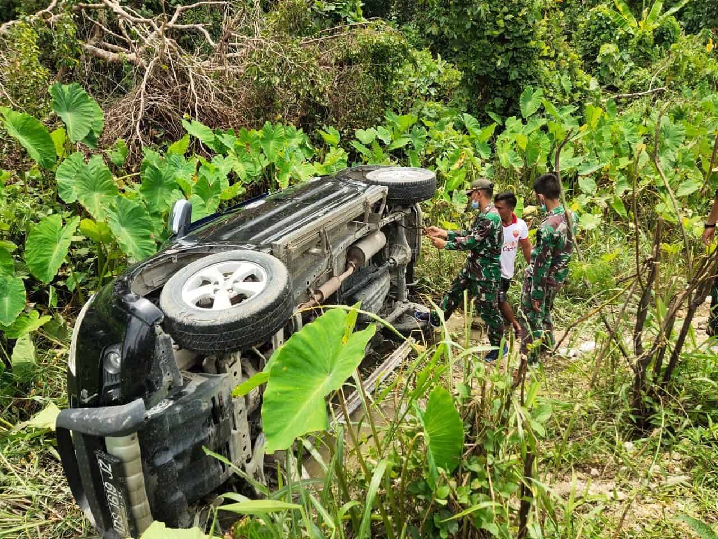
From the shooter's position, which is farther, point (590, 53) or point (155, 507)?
point (590, 53)

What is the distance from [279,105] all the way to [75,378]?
5.90 meters

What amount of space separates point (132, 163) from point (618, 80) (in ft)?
34.9

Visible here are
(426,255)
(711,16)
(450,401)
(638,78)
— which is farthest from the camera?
(711,16)

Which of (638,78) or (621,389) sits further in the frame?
(638,78)

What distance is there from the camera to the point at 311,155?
768cm

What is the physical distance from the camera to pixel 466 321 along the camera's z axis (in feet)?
9.52

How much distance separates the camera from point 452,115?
30.6 feet

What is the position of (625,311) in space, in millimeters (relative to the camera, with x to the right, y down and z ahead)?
(1771, 281, 3727)

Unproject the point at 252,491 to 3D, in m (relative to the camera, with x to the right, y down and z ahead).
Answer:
(-0.61, 1.26, 3.18)

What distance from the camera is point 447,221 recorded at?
7.22m

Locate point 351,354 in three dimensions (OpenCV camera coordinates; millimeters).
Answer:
(-27, 304, 2010)

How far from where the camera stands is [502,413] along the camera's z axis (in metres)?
2.35

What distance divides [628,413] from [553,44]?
8901mm

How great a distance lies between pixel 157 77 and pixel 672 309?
279 inches

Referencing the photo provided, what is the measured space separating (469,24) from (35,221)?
7.43 metres

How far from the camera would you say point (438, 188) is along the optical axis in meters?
7.75

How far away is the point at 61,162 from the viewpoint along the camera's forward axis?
523 cm

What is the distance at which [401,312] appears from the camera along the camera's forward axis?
525cm

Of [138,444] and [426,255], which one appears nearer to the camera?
[138,444]

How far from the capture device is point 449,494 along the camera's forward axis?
2250 millimetres

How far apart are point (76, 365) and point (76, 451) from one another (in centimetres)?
50

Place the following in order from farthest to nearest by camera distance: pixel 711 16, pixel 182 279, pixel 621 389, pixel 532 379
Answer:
pixel 711 16 > pixel 621 389 > pixel 182 279 > pixel 532 379
